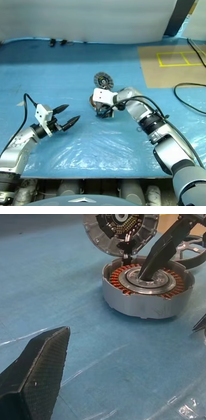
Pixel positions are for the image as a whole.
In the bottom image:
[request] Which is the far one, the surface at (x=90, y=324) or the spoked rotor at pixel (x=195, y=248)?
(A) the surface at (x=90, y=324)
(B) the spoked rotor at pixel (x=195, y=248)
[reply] B
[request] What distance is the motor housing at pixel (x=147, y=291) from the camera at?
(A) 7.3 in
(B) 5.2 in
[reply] A
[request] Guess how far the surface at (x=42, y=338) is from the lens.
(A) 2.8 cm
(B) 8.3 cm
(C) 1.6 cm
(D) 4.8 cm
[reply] B
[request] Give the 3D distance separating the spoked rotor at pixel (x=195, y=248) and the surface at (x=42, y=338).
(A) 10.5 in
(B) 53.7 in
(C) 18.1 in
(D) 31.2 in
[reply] A
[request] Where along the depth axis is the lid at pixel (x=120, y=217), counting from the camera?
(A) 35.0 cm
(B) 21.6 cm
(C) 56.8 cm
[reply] B
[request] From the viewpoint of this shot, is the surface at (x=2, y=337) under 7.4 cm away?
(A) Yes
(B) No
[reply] B
